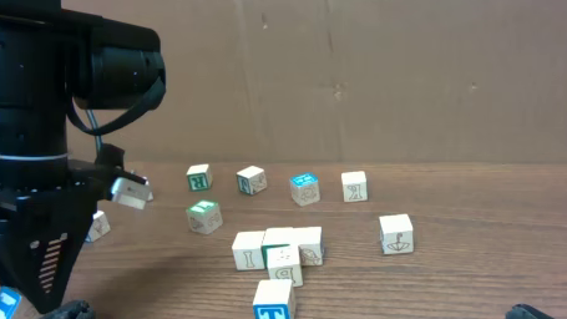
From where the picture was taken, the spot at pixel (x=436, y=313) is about 32.7cm away.
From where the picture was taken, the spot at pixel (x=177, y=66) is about 70.5cm away.
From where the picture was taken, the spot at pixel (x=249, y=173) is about 58.8cm away.
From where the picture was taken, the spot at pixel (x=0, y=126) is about 27.7cm away.
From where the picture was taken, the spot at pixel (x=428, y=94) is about 56.7cm away.
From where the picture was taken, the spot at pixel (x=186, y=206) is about 58.3cm away.
